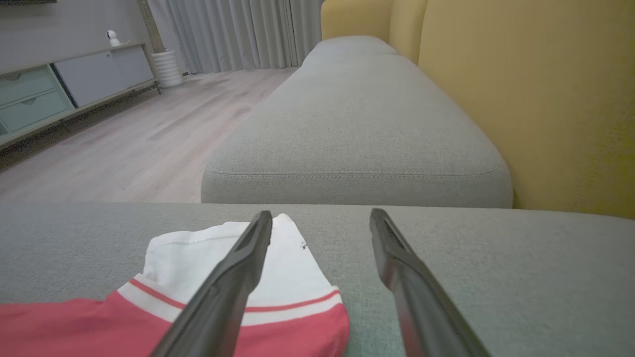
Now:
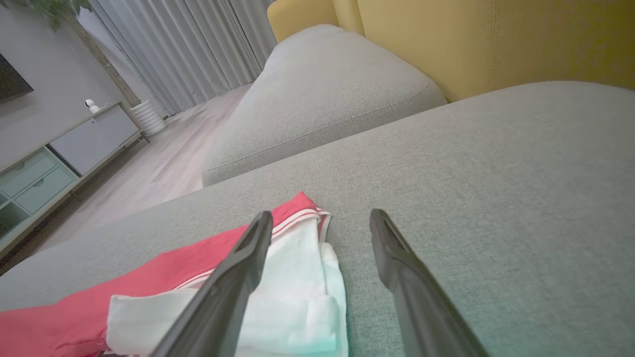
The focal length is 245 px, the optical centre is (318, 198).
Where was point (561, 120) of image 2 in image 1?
out of view
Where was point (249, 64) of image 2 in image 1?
[286, 49]
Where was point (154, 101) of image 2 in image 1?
[178, 53]
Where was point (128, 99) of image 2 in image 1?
[153, 44]
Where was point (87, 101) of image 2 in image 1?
[109, 32]
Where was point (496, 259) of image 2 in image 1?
out of view
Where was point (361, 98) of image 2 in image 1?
[421, 153]
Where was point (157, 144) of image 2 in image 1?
[168, 98]
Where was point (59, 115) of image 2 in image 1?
[76, 37]
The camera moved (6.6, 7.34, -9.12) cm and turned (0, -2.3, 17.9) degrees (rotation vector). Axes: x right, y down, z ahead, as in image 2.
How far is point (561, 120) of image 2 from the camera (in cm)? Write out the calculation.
Match in image 1: out of view, so can't triangulate
Depth by eye ≈ 21.1 cm
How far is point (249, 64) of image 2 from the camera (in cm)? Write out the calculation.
Match in image 1: (286, 49)
Lens distortion: small
With the camera's turn undone = (286, 49) rotated by (0, 2.3, -17.9) degrees = (252, 66)
Disparity in x = 252 - 249 = 3 px, too small to triangulate
Depth by eye ≈ 320.6 cm
